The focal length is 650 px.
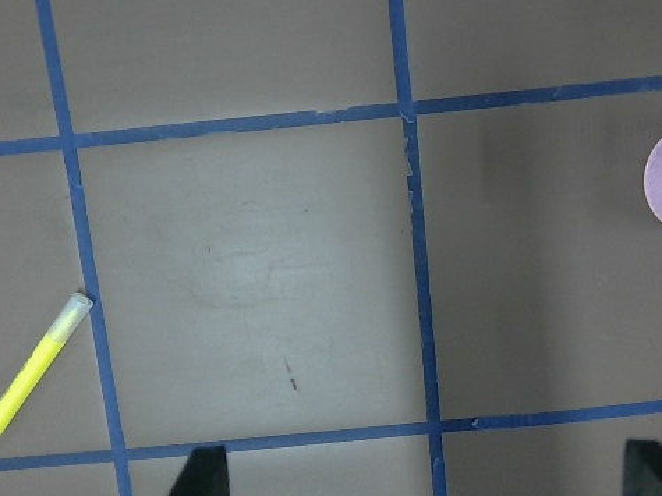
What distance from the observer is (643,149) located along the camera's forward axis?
1.446 feet

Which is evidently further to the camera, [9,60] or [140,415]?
[140,415]

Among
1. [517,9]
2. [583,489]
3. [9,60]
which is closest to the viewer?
[517,9]

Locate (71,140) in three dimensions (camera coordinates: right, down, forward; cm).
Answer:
(-18.2, -7.7, 46.6)

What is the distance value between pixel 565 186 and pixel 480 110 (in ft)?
0.27

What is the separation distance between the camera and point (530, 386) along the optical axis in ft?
1.58

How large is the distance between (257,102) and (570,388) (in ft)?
1.02

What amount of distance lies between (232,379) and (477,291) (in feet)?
0.64

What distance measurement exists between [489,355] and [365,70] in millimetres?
227

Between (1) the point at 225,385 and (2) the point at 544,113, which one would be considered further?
(1) the point at 225,385

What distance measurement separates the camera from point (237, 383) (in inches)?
19.51

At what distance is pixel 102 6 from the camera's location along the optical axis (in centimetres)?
44.6

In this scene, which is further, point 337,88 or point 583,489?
point 583,489

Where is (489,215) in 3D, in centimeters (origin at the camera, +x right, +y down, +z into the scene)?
(11.4, -2.3, 45.8)

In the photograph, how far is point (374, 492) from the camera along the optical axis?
50.6 centimetres

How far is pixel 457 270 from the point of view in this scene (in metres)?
0.47

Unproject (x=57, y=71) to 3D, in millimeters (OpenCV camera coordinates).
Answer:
(-189, -123, 457)

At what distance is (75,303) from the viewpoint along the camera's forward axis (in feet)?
1.58

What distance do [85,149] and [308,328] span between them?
0.669 feet

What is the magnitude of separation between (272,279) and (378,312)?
0.268ft

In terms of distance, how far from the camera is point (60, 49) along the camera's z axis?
454 mm

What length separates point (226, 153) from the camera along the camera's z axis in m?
0.46

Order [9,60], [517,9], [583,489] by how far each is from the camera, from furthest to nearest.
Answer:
1. [583,489]
2. [9,60]
3. [517,9]
